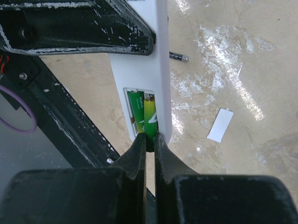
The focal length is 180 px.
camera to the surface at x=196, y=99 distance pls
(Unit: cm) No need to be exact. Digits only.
32
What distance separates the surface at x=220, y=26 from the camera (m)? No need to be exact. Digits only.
0.28
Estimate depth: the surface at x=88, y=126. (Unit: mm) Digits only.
378
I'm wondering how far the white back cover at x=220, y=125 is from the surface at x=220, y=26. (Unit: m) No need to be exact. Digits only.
0.16
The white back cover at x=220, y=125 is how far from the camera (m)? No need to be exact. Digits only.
0.33
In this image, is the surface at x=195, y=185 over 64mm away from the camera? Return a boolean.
false
